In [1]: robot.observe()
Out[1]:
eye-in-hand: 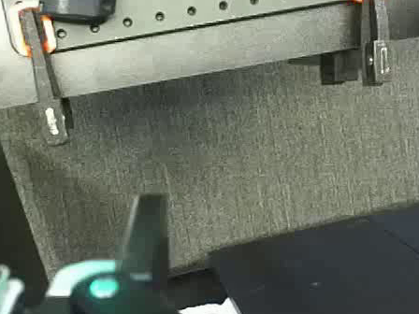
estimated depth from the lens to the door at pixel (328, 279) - 1.13 m.
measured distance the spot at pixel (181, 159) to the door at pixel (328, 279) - 0.41 m.
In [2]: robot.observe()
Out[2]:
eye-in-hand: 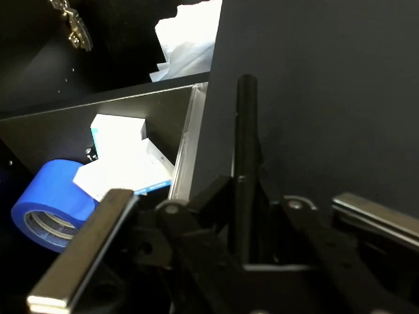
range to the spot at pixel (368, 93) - 0.22 m.
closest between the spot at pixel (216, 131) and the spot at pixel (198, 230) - The spot at pixel (198, 230).
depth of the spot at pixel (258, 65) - 0.27 m.
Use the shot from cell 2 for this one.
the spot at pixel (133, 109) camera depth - 0.36 m.
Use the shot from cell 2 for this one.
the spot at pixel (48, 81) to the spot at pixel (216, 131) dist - 0.40 m.
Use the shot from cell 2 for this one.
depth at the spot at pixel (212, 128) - 0.23 m.
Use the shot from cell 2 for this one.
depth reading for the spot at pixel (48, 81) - 0.52 m.
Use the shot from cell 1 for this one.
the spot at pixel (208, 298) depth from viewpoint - 1.26 m.
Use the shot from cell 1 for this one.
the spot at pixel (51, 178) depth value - 1.34 m.
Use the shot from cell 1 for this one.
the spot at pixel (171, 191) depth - 1.39 m.
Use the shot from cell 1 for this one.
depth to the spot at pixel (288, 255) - 1.29 m.
